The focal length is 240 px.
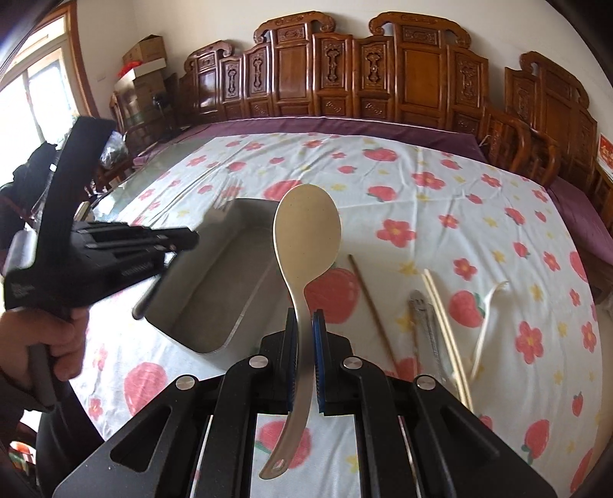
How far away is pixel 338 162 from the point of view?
1.542 feet

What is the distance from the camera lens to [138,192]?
1.814ft

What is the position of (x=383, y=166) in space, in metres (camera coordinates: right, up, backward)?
(0.161, 0.191, -0.444)

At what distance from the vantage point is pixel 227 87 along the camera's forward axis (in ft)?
4.023

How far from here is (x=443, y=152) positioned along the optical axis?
0.480 m

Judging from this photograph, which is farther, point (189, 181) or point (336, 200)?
point (189, 181)

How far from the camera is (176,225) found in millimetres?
395

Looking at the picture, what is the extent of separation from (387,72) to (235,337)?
1267mm

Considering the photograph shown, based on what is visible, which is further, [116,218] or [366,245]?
[116,218]

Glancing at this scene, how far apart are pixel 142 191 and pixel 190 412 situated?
2.324ft

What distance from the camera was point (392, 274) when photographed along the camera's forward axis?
10.58 inches

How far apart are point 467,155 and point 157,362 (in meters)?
1.066

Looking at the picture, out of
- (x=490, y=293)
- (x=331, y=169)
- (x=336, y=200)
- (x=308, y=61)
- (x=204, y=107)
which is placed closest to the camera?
(x=490, y=293)

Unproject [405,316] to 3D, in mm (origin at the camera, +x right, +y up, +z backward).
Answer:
(107, -62, -230)

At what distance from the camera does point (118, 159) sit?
1.252 meters

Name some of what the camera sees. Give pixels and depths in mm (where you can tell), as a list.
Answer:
- beige rice spoon [306,233]
- dark chopstick [372,306]: 245 mm
- flowered tablecloth [440,199]: 354 mm
- metal utensil [421,321]: 223 mm
- tray [214,291]: 282 mm
- pale plastic fork [487,318]: 207 mm

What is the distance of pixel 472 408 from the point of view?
0.490ft

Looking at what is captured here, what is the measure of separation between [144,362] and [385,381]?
286 mm
